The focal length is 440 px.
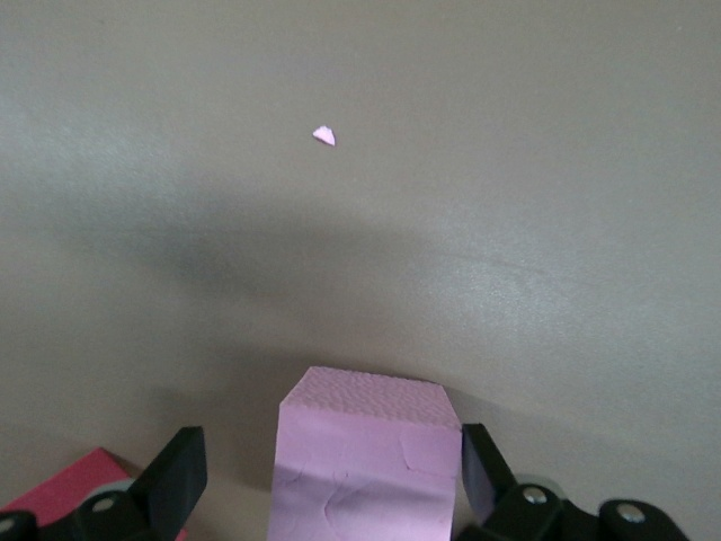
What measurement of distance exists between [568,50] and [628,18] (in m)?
0.03

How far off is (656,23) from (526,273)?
0.403ft

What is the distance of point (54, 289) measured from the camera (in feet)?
0.67

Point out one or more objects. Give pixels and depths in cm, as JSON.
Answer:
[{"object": "pink block", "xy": [366, 451], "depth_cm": 13.4}, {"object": "pink crumb", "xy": [323, 135], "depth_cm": 19.7}]

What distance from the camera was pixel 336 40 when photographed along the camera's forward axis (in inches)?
7.71

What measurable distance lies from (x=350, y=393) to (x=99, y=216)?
0.14 meters

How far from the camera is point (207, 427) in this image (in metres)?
0.20

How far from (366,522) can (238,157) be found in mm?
157

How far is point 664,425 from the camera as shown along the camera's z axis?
193 mm

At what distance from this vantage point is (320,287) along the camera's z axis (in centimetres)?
19.9

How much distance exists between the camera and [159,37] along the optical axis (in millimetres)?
200

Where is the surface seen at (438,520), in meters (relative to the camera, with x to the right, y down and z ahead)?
(0.023, 0.075, 0.131)

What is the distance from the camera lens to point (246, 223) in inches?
7.86

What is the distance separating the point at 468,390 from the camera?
0.20 m

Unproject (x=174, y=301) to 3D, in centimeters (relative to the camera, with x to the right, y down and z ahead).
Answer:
(-8.8, 1.4, 20.2)
